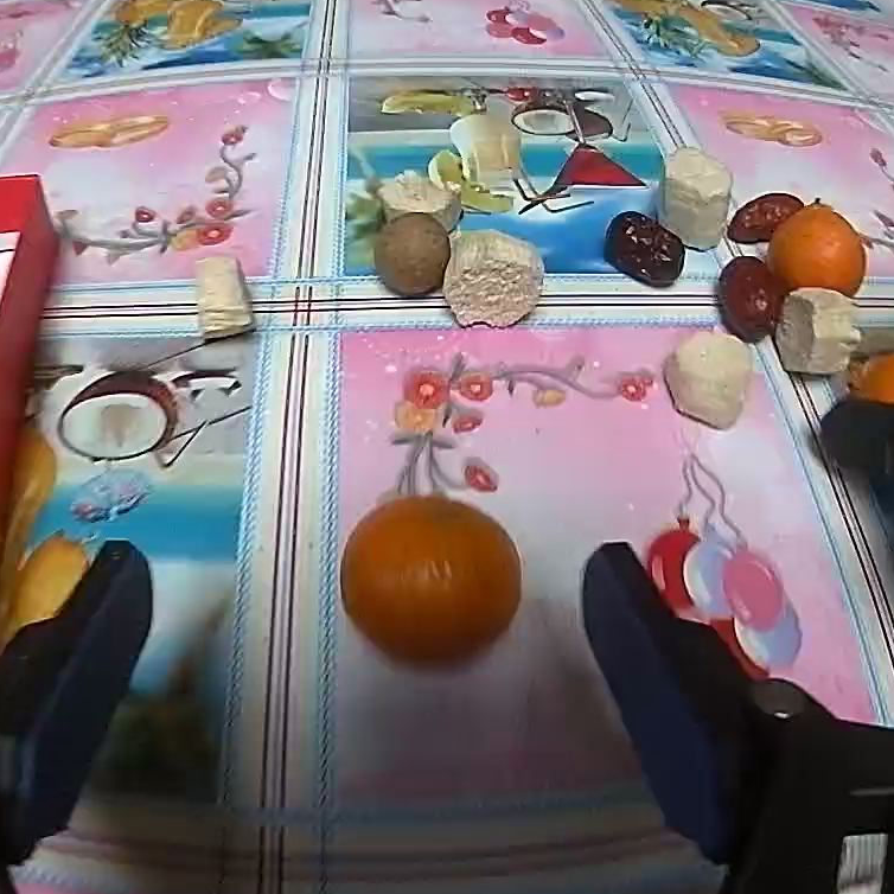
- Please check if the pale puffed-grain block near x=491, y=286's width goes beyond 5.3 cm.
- No.
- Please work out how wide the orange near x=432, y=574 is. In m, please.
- Approximately 0.034 m.
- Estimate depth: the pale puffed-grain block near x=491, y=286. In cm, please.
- Approximately 19.5 cm.
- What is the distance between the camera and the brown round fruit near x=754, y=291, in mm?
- Approximately 194 mm.
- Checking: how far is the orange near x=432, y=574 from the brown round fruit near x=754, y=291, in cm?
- Approximately 13.5 cm.
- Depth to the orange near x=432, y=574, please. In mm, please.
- Approximately 128 mm.
